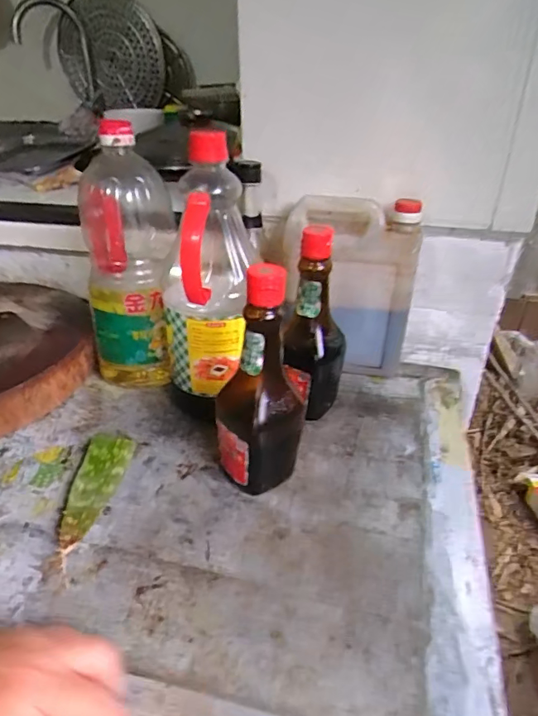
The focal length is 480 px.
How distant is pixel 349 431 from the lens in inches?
20.68

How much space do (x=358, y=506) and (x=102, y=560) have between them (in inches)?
8.82

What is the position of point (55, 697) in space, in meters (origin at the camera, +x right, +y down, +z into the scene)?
(-0.110, 0.176, 0.249)

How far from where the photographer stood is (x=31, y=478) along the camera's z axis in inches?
17.89

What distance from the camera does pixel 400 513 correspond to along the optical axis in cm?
43.4

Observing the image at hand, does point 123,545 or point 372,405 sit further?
point 372,405

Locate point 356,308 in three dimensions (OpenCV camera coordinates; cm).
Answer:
(10.7, -6.0, 58.7)

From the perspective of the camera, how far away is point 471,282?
612mm

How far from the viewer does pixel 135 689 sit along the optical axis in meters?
0.30

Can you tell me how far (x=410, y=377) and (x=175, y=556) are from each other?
1.277 feet

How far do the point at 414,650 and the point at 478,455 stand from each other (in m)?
1.29

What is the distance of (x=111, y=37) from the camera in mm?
1402

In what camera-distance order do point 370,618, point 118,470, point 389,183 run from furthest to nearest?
point 389,183
point 118,470
point 370,618

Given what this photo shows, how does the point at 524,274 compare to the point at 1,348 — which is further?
the point at 524,274

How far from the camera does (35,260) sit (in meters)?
0.75

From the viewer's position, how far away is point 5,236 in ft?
2.32

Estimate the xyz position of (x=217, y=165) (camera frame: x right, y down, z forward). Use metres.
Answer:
(-0.048, -0.177, 0.441)

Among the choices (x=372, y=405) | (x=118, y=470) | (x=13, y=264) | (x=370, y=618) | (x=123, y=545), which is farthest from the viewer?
(x=13, y=264)

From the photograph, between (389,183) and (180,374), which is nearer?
(180,374)

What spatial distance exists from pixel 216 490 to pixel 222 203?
0.28 m

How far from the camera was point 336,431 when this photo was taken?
1.733 ft

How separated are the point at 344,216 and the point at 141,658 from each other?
1.590 feet

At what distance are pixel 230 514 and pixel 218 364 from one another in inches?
5.93
